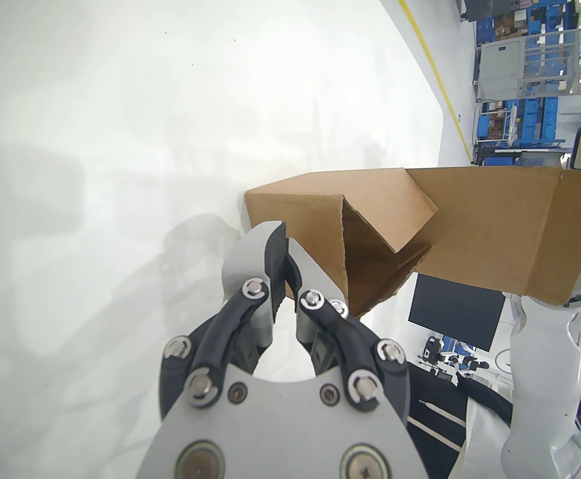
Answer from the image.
In this image, the spot at pixel x=470, y=88 is behind the carton at x=476, y=227 by roughly 3.857 m.
The image puts the spot at pixel x=277, y=29 at a depth of 0.154 m.
As the crow flies, the spot at pixel x=277, y=29 to the spot at pixel x=120, y=188 is 0.160 m.
